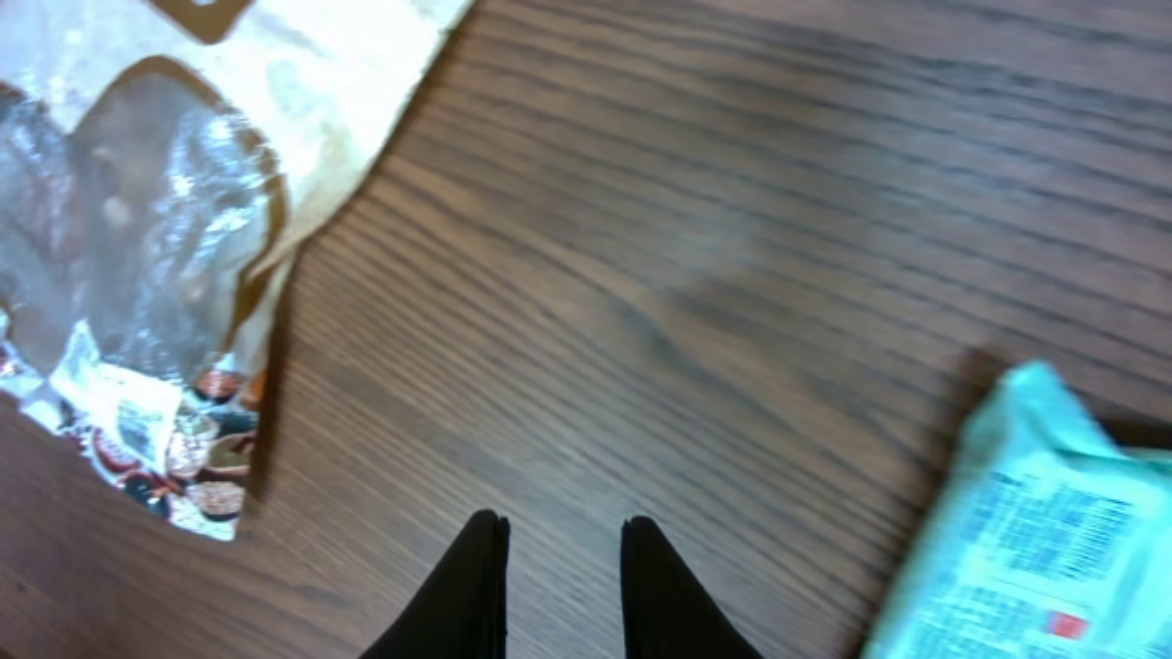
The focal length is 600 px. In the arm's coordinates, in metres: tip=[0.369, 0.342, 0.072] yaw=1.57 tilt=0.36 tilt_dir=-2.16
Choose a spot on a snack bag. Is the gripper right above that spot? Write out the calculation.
Snack bag: at (202, 110)
Spot straight below the gripper: (664, 392)
Gap right in the image ≈ -0.122 m
Gap up in the image ≈ 0.075 m
Image right, in the arm's axes = (cos(yaw), sin(yaw)) = (cos(1.57), sin(1.57)) = (0.001, 1.000)
Image up, in the arm's axes = (-sin(yaw), cos(yaw)) = (-1.000, 0.001)
Move = gap right · image right + gap up · image up = -0.122 · (0.001, 1.000) + 0.075 · (-1.000, 0.001) = (-0.075, -0.122) m
Goal = tip + move = (0.369, 0.342) + (-0.075, -0.122) = (0.294, 0.220) m
Distance to move = √((-0.075)² + (-0.122)²) = 0.143 m
Lined up (within 0.02 m)? 0.143 ≥ 0.02, so no
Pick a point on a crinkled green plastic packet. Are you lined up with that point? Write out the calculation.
Crinkled green plastic packet: at (1035, 579)
Spot straight below the gripper: (664, 392)
Gap right in the image ≈ 0.082 m
Gap up in the image ≈ -0.022 m
Image right, in the arm's axes = (cos(yaw), sin(yaw)) = (cos(1.57), sin(1.57)) = (0.001, 1.000)
Image up, in the arm's axes = (-sin(yaw), cos(yaw)) = (-1.000, 0.001)
Move = gap right · image right + gap up · image up = 0.082 · (0.001, 1.000) + (-0.022) · (-1.000, 0.001) = (0.022, 0.082) m
Goal = tip + move = (0.369, 0.342) + (0.022, 0.082) = (0.391, 0.424) m
Distance to move = √(0.022² + 0.082²) = 0.085 m
Lined up (within 0.02 m)? 0.085 ≥ 0.02, so no
